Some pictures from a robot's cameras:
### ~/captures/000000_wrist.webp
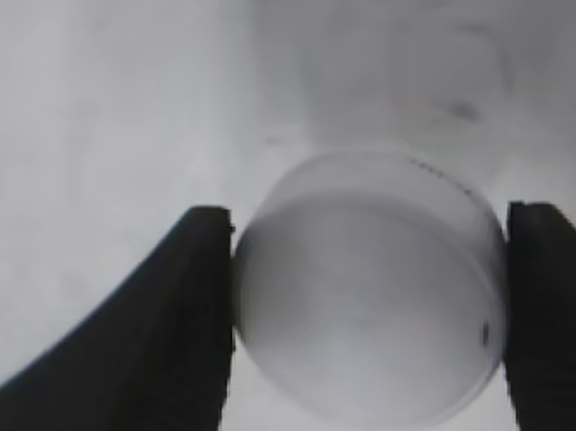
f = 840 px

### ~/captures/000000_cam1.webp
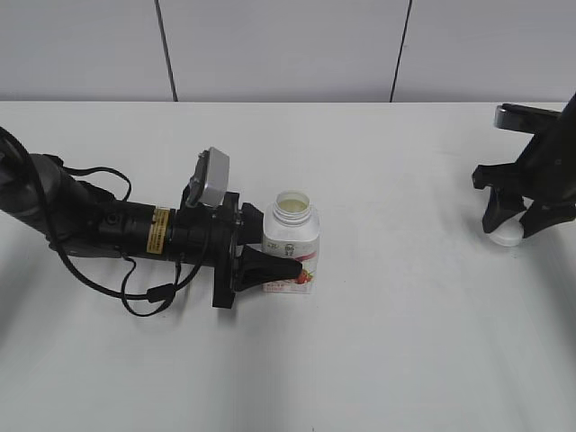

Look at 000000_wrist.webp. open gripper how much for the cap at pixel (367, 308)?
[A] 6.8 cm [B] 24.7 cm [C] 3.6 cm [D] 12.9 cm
C
